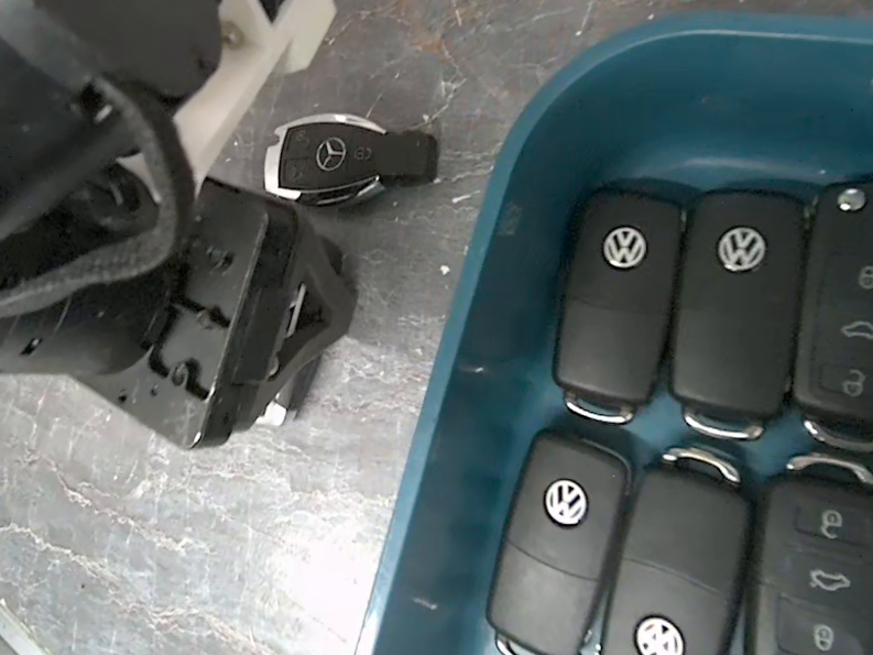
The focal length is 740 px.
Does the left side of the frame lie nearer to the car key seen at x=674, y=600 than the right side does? no
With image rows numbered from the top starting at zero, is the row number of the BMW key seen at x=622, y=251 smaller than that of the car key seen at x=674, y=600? yes
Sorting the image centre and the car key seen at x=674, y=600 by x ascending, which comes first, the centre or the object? the centre
